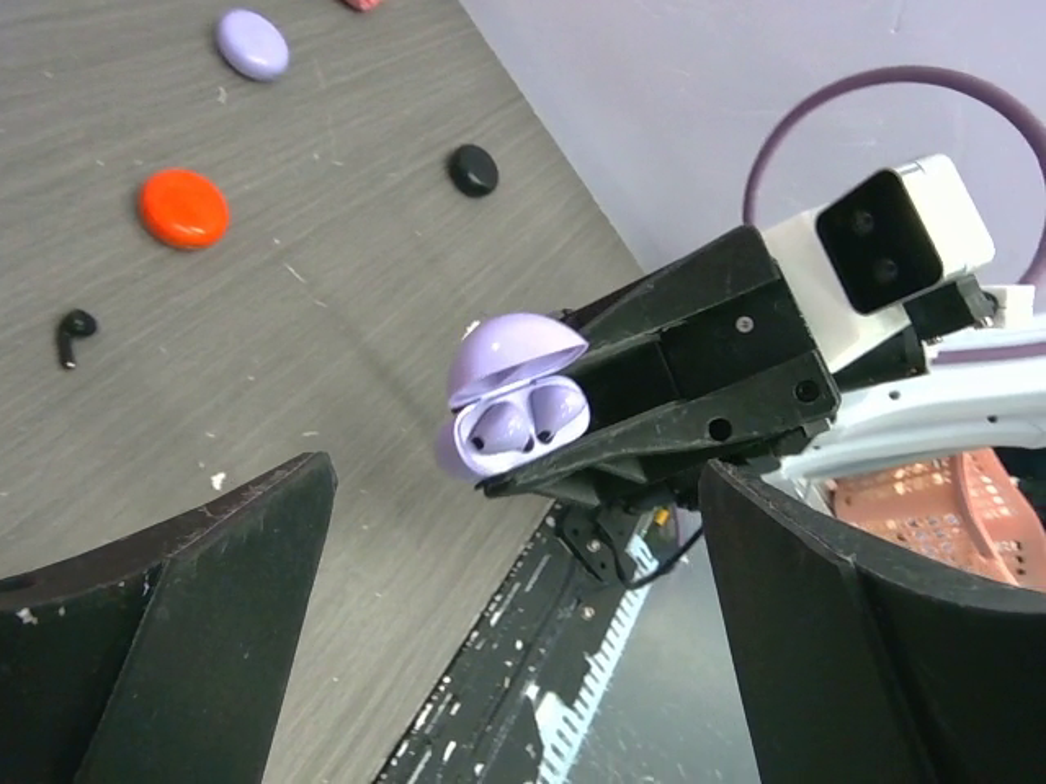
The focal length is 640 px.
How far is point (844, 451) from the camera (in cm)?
44.1
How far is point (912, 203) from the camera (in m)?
0.196
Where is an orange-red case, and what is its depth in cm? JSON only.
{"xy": [182, 208], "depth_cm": 38.1}
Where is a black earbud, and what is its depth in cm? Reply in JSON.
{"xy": [74, 335], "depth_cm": 33.7}
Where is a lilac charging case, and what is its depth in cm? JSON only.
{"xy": [507, 418], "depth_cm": 17.0}
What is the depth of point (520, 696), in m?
0.456
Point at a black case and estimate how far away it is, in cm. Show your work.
Location: (473, 169)
Opposite edges: (457, 147), (488, 193)
Size in the image = sqrt((488 - 457)^2 + (193 - 147)^2) = 55 px
Actual size: about 4.8 cm
Distance = focal length * actual size / size in the image = 640 * 4.8 / 55 = 55.9 cm
